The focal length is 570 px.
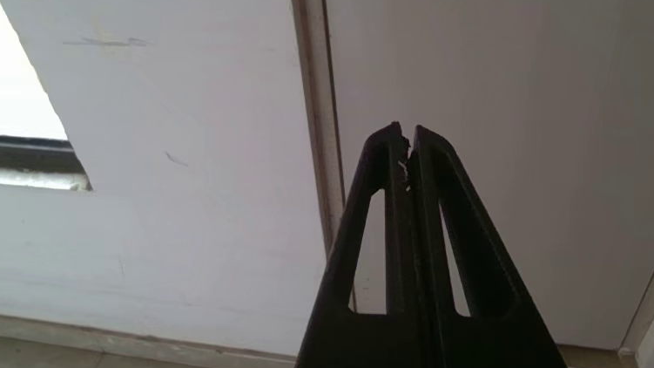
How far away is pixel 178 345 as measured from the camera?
1263 millimetres

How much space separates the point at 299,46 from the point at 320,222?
31.2 cm

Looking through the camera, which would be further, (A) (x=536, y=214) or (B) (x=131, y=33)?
(A) (x=536, y=214)

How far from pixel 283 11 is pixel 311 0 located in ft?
0.135

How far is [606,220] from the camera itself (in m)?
0.829

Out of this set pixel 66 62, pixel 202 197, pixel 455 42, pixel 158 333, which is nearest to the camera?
pixel 455 42

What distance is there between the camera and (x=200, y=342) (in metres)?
1.252

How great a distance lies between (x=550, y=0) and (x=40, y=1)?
635 millimetres

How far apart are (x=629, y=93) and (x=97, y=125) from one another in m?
0.745

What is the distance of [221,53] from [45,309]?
0.855 metres

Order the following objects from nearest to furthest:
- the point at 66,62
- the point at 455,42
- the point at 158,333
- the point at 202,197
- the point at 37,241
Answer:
1. the point at 455,42
2. the point at 66,62
3. the point at 202,197
4. the point at 37,241
5. the point at 158,333

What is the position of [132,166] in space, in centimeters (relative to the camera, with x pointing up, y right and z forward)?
(2.9, -30.6, 91.9)

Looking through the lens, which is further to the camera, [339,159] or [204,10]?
[339,159]

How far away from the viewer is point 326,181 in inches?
35.09

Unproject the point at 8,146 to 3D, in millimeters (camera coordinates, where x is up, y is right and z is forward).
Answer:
(68, -560, 1030)

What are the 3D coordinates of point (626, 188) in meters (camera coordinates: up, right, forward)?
(-0.006, 0.423, 0.784)

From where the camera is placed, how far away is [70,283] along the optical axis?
1202 mm

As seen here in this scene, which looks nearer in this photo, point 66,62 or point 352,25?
point 352,25

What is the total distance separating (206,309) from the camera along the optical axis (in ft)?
3.807

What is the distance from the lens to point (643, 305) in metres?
0.924

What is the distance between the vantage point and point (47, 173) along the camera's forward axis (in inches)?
39.51

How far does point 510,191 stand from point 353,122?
0.254 metres

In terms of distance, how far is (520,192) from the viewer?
83.0 cm
